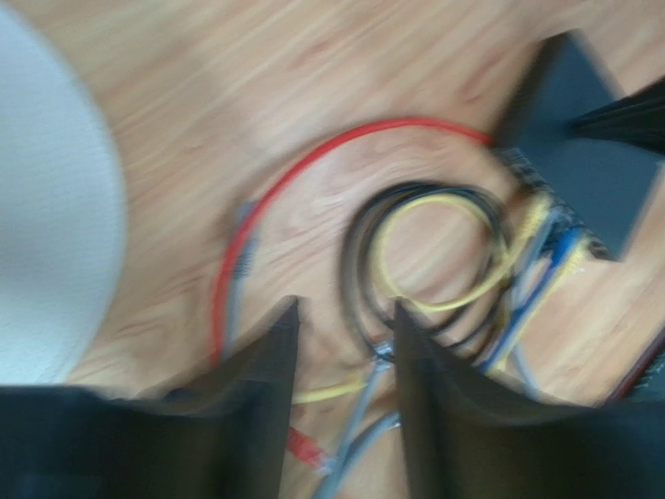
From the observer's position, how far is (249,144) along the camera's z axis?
251mm

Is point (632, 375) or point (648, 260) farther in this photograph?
point (632, 375)

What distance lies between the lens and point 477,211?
0.329 metres

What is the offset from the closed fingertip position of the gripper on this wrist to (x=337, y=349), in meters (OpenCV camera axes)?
(-0.001, 0.047, 0.153)

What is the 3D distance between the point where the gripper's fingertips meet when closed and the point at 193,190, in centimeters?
13.3

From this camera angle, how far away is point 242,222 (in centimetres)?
25.5

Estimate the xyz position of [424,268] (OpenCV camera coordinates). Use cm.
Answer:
(6.6, 1.4, 32.1)

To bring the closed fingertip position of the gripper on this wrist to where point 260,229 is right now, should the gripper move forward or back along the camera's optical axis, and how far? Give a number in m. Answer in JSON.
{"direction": "forward", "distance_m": 0.114}

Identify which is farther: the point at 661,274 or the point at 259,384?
the point at 661,274

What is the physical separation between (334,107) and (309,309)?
0.410 feet

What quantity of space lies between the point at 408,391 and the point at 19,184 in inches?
7.69

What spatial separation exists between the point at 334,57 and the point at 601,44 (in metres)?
0.241

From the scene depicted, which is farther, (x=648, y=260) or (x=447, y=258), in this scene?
(x=648, y=260)

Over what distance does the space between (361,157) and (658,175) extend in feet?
0.908

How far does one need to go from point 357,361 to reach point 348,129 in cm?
15.6

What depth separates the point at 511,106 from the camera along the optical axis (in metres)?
0.320

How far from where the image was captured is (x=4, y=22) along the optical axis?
0.632 feet

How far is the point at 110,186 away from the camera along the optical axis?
0.727 feet

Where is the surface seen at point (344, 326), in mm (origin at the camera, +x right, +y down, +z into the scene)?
(8, 52, 302)

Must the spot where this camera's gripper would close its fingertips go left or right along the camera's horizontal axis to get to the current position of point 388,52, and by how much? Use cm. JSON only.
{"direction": "right", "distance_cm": 3.0}

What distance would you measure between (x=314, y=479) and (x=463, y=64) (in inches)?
12.03

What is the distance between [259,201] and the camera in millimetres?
258

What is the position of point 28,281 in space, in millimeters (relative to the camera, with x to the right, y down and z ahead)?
(-143, 15, 215)

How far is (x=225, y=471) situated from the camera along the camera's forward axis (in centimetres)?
6.0

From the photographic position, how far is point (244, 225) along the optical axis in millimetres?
255

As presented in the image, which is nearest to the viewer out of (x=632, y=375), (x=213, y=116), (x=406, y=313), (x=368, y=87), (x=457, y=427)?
(x=457, y=427)

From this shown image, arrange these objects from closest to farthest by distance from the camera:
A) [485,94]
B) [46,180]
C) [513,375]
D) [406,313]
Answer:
[406,313], [46,180], [485,94], [513,375]
